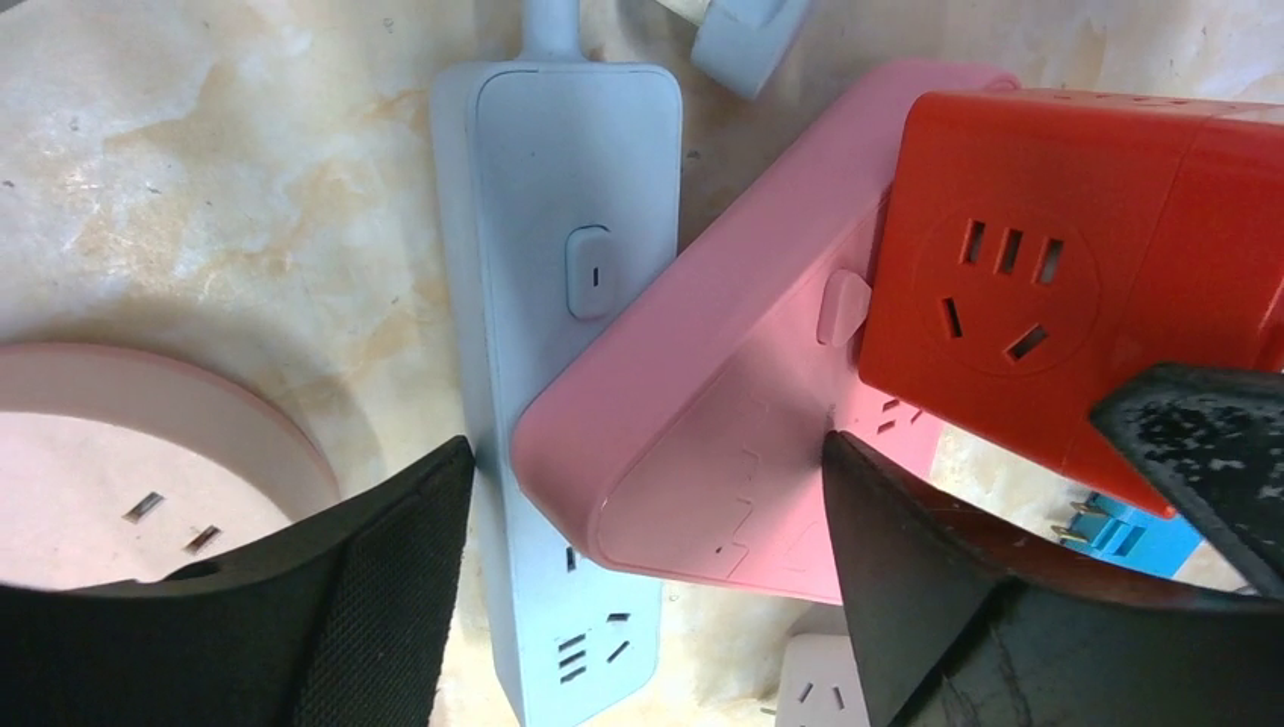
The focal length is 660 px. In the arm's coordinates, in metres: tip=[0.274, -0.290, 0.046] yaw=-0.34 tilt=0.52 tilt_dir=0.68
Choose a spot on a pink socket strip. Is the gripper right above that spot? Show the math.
Pink socket strip: pixel (712, 439)
Going straight down, the gripper lands at: (652, 448)
Error right in the picture ~ 0.004 m
Error up in the picture ~ 0.016 m
Picture right, in the arm's axes = (cos(yaw), sin(yaw)) = (cos(-0.34), sin(-0.34)) = (0.943, -0.333)
Picture up, in the arm's axes = (-sin(yaw), cos(yaw)) = (0.333, 0.943)
Move = error right * picture right + error up * picture up = 0.004 * (0.943, -0.333) + 0.016 * (0.333, 0.943) = (0.009, 0.014) m
New position = tip + move = (0.274, -0.290) + (0.009, 0.014) = (0.283, -0.276) m
Distance to move = sqrt(0.009**2 + 0.014**2) = 0.017 m
Lined up (within 0.02 m)? 0.017 < 0.02, so yes
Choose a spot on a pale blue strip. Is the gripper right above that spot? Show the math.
Pale blue strip: pixel (560, 182)
Going straight down, the gripper lands at: (652, 448)
Error right in the picture ~ -0.018 m
Error up in the picture ~ 0.060 m
Picture right, in the arm's axes = (cos(yaw), sin(yaw)) = (cos(-0.34), sin(-0.34)) = (0.943, -0.333)
Picture up, in the arm's axes = (-sin(yaw), cos(yaw)) = (0.333, 0.943)
Move = error right * picture right + error up * picture up = -0.018 * (0.943, -0.333) + 0.060 * (0.333, 0.943) = (0.003, 0.063) m
New position = tip + move = (0.274, -0.290) + (0.003, 0.063) = (0.277, -0.227) m
Distance to move = sqrt(0.003**2 + 0.063**2) = 0.063 m
Lined up (within 0.02 m)? 0.063 >= 0.02, so no
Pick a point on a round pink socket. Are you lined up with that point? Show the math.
Round pink socket: pixel (106, 455)
Going straight down, the gripper lands at: (652, 448)
Error right in the picture ~ -0.106 m
Error up in the picture ~ 0.014 m
Picture right, in the arm's axes = (cos(yaw), sin(yaw)) = (cos(-0.34), sin(-0.34)) = (0.943, -0.333)
Picture up, in the arm's axes = (-sin(yaw), cos(yaw)) = (0.333, 0.943)
Move = error right * picture right + error up * picture up = -0.106 * (0.943, -0.333) + 0.014 * (0.333, 0.943) = (-0.095, 0.049) m
New position = tip + move = (0.274, -0.290) + (-0.095, 0.049) = (0.179, -0.241) m
Distance to move = sqrt((-0.095)**2 + 0.049**2) = 0.107 m
Lined up (within 0.02 m)? 0.107 >= 0.02, so no
